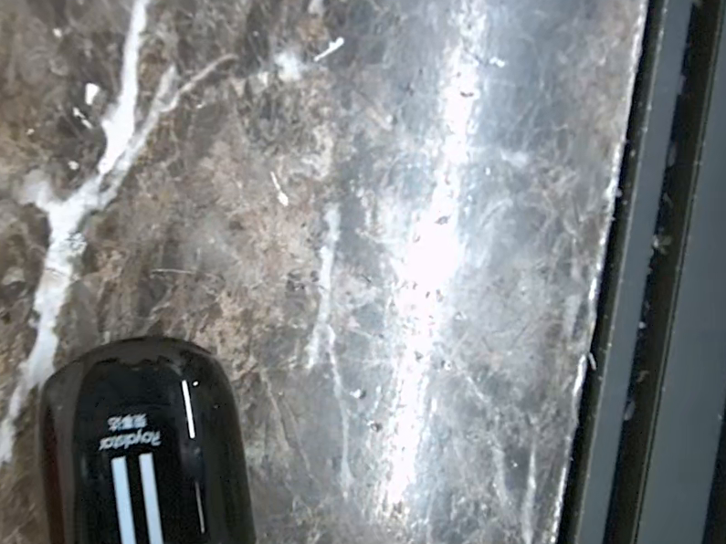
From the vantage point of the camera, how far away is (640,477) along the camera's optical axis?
0.214 m

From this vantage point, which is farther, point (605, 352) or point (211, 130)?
point (605, 352)

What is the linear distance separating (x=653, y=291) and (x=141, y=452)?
0.159m

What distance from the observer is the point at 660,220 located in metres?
0.214

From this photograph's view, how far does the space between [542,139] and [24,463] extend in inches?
7.17

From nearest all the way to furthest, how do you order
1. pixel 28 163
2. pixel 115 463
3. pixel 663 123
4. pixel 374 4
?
pixel 115 463 → pixel 28 163 → pixel 374 4 → pixel 663 123

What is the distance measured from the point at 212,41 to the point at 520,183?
0.102m

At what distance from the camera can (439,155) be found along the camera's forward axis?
0.648 feet

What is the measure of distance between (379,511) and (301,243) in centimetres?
8.0

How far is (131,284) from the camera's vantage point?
0.572 ft

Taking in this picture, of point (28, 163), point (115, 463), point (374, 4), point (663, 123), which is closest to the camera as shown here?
point (115, 463)

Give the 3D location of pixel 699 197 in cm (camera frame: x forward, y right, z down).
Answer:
(21.6, 9.6, -2.1)

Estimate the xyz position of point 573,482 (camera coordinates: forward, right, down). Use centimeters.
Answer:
(21.1, 6.0, 6.0)

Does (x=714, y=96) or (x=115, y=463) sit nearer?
(x=115, y=463)

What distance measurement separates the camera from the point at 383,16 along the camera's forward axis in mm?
192

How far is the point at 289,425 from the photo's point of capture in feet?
0.615

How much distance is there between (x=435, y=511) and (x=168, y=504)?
0.087 meters

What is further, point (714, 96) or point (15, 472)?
point (714, 96)

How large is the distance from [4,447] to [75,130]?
0.304ft

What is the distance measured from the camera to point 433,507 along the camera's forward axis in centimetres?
19.9

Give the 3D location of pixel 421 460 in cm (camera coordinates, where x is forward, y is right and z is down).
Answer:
(19.8, 1.5, 5.4)

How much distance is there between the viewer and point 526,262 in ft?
0.673

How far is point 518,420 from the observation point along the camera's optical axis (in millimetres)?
206
